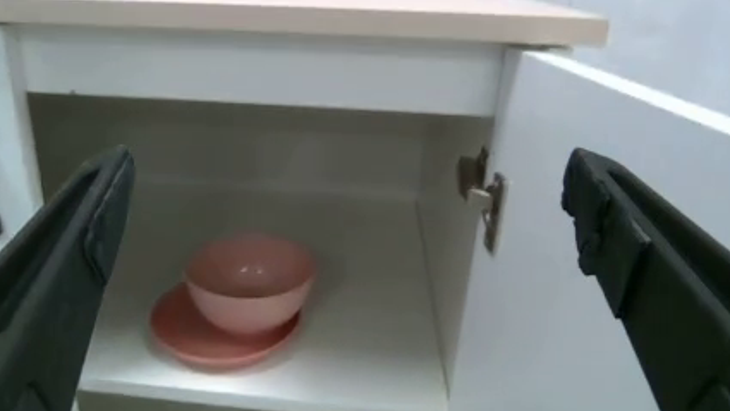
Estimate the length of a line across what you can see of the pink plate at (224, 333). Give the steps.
True size: about 14.4 cm
Edge pixels: (151, 315), (279, 348)
Size in pixels = sqrt((279 - 151)^2 + (348 - 315)^2) = 132 px
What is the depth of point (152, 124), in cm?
89.5
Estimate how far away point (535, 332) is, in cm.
32.6
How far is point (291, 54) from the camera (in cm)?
38.0
